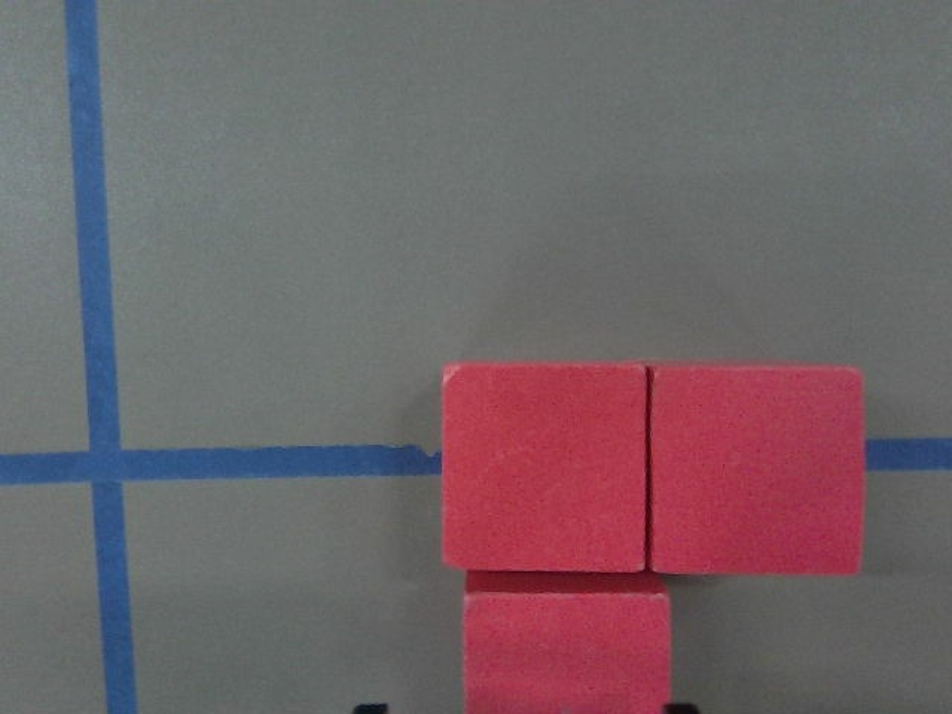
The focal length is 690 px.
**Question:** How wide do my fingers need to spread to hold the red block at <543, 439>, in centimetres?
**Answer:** 5 centimetres wide.

